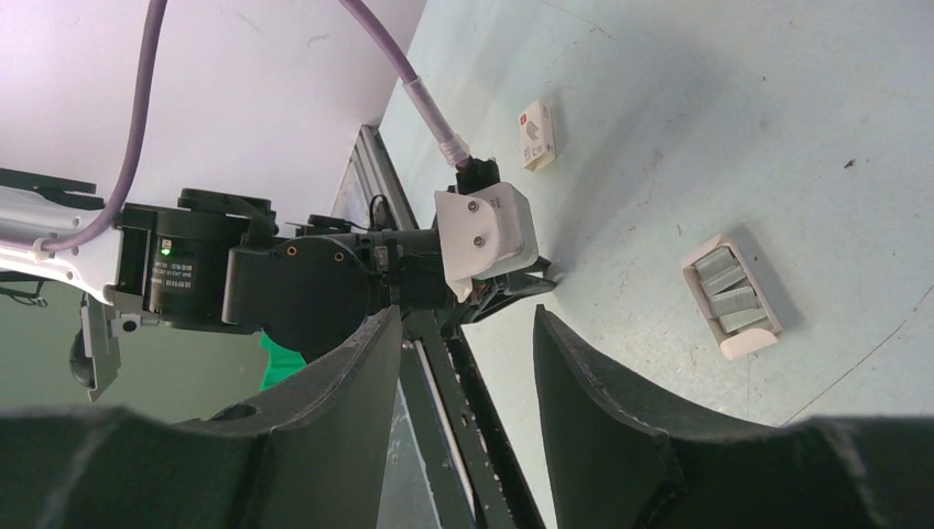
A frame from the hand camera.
The TCP must translate sideways to align with the small white box at [536, 132], by 6 cm to the right.
Measured from the camera, the small white box at [536, 132] is 41 cm away.
